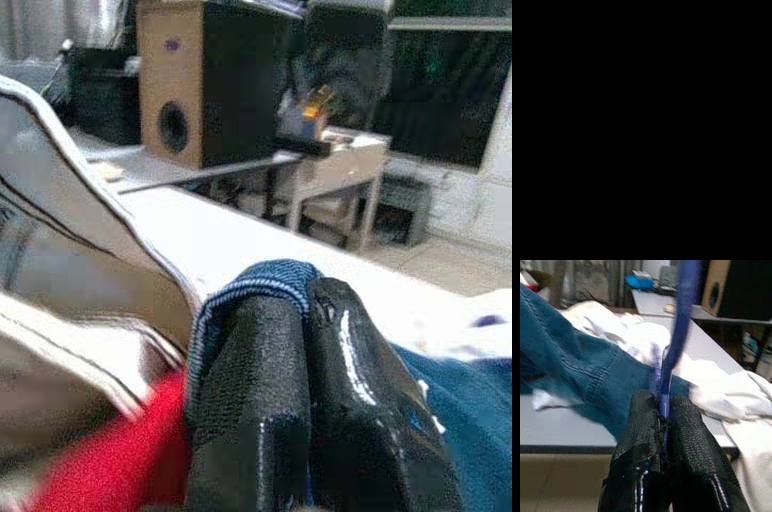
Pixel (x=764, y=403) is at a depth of 303 mm.
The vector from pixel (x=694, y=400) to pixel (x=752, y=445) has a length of 100 mm.
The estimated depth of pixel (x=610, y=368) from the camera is 285 mm.
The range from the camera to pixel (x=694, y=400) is 334 mm.
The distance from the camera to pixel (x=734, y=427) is 307 mm.
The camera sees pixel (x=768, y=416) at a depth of 313 mm.
